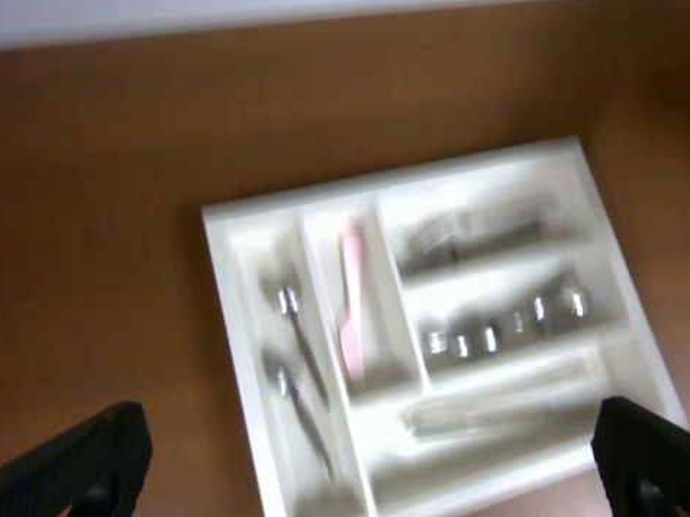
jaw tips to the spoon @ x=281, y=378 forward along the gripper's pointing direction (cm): 31
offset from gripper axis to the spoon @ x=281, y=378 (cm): left by 10 and down by 25
